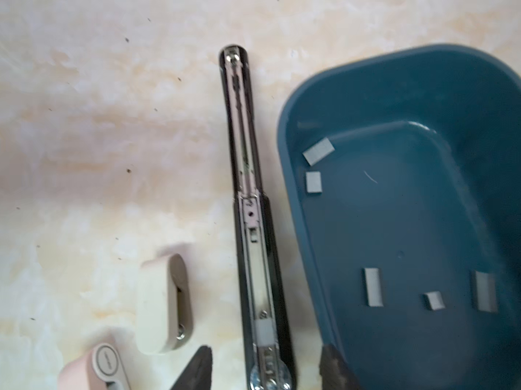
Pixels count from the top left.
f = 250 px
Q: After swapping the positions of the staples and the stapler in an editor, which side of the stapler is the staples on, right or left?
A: left
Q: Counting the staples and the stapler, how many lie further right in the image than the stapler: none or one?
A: one
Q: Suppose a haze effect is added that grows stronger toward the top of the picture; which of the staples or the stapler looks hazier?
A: the stapler
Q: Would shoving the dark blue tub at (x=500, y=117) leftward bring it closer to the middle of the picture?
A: yes
